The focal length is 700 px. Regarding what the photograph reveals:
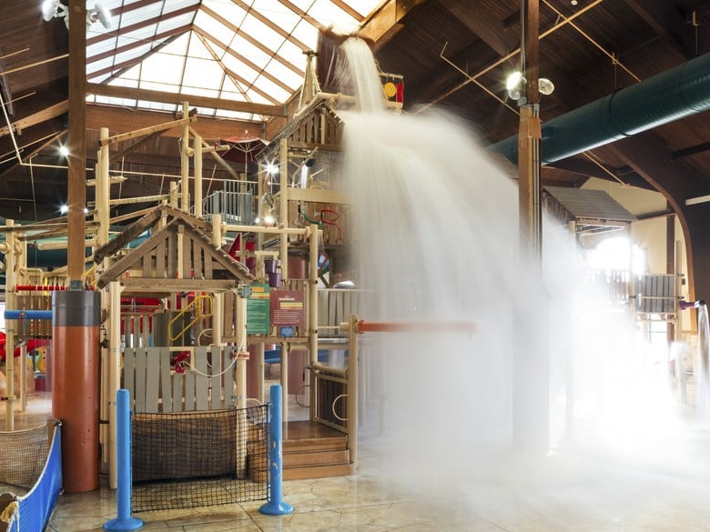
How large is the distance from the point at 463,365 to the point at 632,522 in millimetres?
5422

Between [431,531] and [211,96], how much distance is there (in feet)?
64.0

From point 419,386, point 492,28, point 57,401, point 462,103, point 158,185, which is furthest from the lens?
point 158,185

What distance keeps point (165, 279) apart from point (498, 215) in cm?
726

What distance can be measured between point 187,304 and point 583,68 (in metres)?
10.7

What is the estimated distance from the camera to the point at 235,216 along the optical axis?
1981 centimetres

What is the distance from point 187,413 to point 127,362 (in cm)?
99

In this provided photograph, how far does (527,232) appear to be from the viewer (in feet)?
34.5

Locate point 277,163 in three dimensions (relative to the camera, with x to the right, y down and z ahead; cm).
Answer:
(-167, -220, 1494)

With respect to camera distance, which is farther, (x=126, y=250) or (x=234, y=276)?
(x=126, y=250)

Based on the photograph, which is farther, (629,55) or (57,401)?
(629,55)

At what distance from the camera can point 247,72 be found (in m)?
22.9

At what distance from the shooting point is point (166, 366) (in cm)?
875

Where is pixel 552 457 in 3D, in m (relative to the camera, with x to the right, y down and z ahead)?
(2.95, 2.87, 10.64)

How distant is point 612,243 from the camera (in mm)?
22177

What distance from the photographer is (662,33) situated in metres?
14.0

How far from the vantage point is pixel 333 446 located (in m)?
9.80

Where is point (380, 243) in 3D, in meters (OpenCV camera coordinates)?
(0.52, -0.46, 14.31)

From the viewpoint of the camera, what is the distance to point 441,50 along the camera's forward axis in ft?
57.1

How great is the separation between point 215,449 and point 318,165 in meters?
8.08

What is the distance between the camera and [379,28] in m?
17.5

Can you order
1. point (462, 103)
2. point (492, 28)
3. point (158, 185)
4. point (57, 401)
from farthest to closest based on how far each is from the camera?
point (158, 185) > point (462, 103) > point (492, 28) > point (57, 401)

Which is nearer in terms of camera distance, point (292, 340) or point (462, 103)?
point (292, 340)
